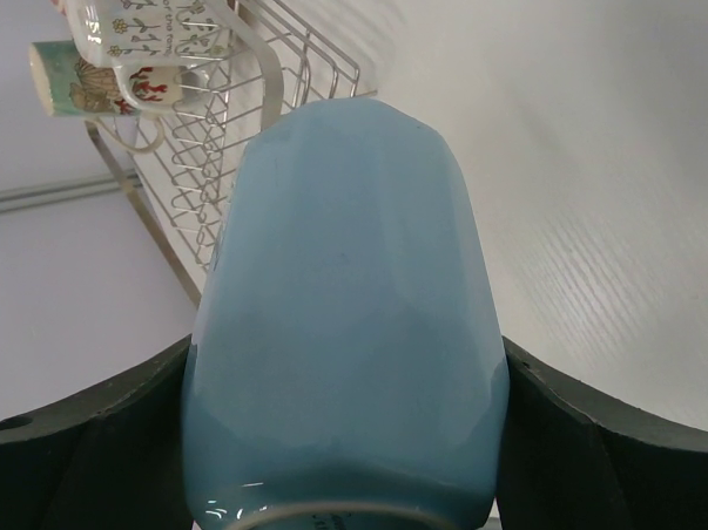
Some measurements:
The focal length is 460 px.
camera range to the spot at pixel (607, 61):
22.7 centimeters
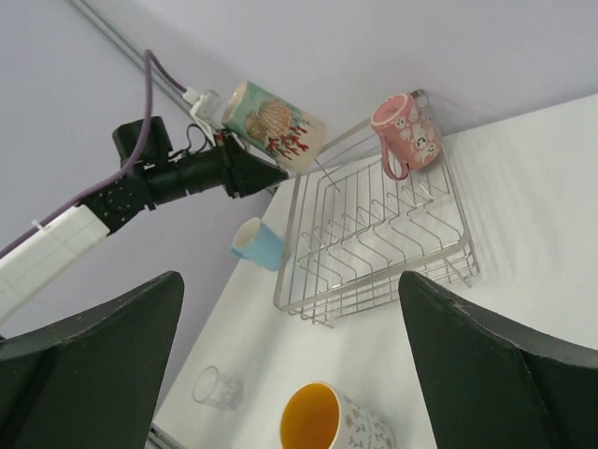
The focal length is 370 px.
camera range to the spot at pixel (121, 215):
47.4 centimeters
